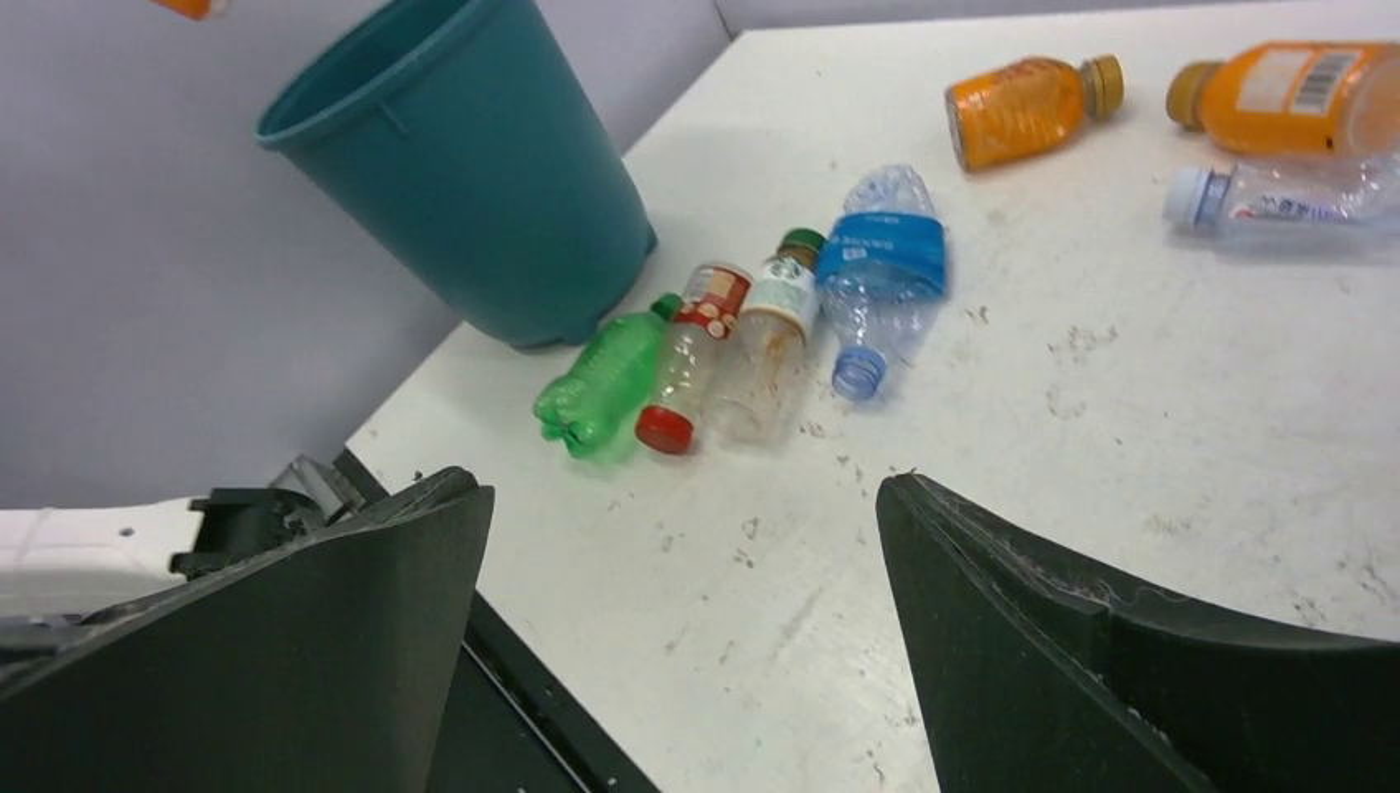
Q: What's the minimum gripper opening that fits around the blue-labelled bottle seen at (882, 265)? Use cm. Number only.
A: 8.4
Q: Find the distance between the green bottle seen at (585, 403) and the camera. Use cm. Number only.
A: 51.4
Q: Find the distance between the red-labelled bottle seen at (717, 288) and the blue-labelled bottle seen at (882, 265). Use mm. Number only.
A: 121
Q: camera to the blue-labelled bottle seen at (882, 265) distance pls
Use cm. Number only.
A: 48.7
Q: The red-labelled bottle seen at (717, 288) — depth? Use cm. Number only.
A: 53.5
